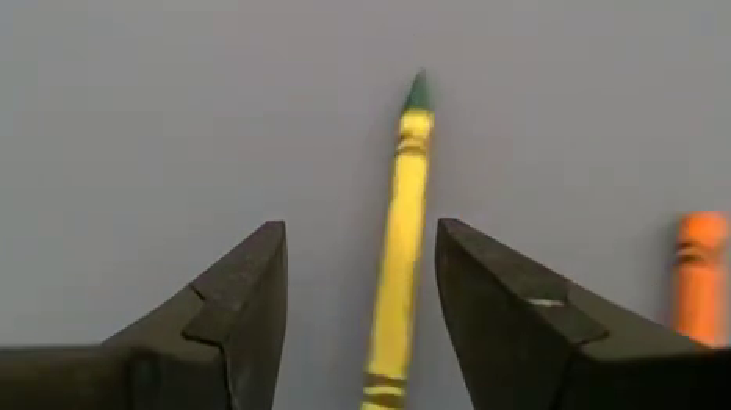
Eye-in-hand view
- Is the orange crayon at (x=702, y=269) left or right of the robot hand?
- With respect to the fingers, the orange crayon at (x=702, y=269) is located on the right.
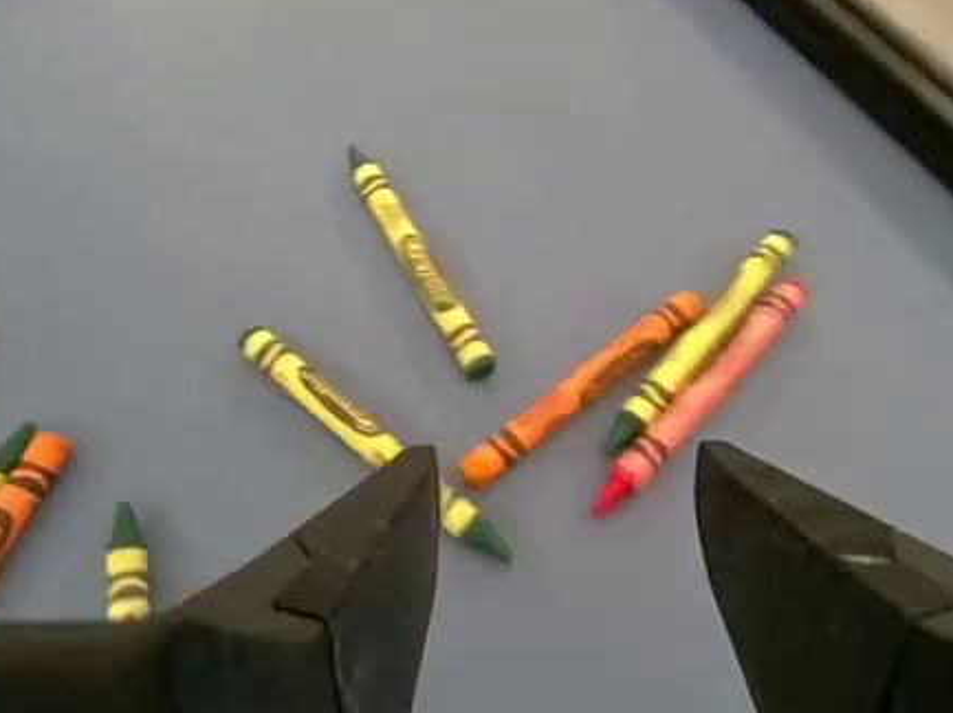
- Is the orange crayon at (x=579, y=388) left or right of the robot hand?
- With respect to the fingers, the orange crayon at (x=579, y=388) is located on the right.
